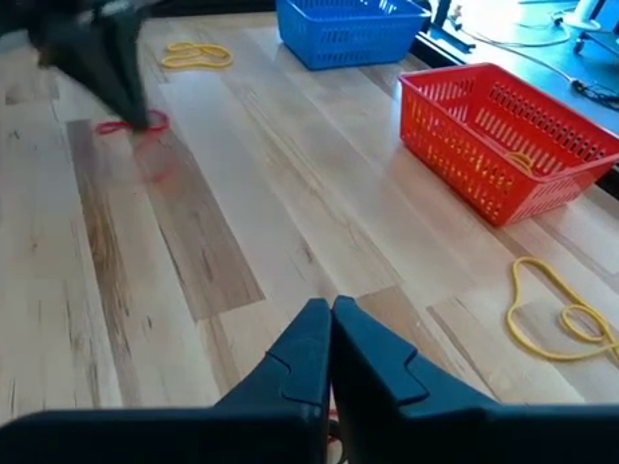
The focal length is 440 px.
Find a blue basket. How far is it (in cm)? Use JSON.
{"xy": [339, 32], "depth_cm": 45.4}
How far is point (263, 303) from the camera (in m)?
0.26
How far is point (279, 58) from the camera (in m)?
0.50
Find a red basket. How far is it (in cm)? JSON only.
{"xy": [505, 169], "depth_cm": 29.4}
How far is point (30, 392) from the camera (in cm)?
20.5
